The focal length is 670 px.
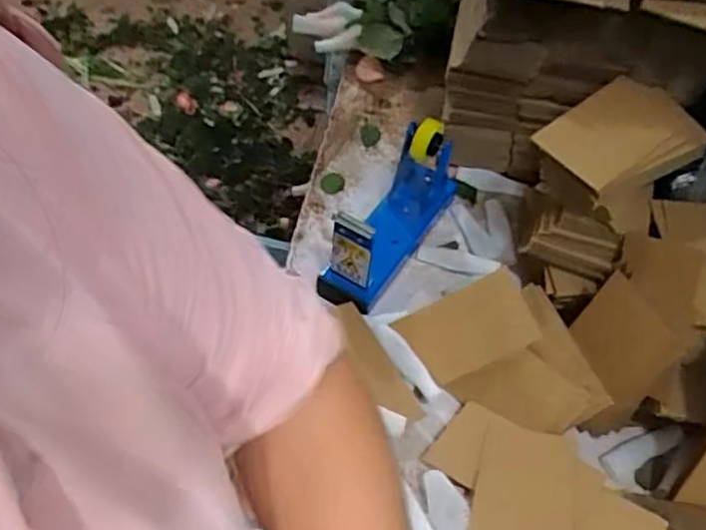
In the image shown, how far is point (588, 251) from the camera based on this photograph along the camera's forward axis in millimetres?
667

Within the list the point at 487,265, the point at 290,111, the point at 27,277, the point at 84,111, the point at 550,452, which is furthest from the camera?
the point at 290,111

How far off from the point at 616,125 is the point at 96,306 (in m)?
0.560

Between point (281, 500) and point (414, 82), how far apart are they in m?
0.820

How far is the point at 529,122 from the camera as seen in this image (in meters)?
0.817

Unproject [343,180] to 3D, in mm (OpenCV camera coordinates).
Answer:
(-11, -105, 847)

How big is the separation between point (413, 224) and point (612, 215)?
235 millimetres

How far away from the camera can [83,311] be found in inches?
8.57

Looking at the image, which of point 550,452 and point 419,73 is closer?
point 550,452

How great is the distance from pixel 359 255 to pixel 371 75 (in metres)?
0.457

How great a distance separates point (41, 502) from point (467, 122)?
0.729 metres

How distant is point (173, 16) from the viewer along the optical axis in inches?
105.61

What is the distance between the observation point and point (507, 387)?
631 millimetres

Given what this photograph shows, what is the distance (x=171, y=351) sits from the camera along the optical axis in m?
0.259

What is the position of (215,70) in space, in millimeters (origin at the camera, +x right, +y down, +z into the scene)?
(-517, -736, 2631)

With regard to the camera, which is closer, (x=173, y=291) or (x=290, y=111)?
(x=173, y=291)

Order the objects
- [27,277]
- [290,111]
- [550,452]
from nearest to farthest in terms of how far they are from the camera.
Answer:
[27,277], [550,452], [290,111]

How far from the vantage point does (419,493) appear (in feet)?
1.896

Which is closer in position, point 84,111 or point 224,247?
point 84,111

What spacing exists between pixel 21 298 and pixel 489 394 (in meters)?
0.508

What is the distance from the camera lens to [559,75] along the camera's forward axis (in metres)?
0.743

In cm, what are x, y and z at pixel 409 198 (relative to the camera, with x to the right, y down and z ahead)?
(6.7, -7.8, 79.5)

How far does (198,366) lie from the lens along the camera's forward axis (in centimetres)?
27.7
